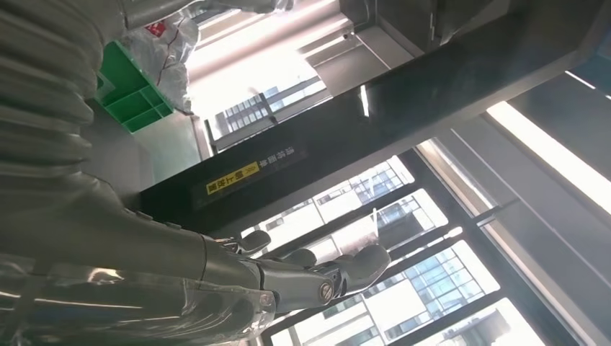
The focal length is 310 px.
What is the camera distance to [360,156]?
0.450 m
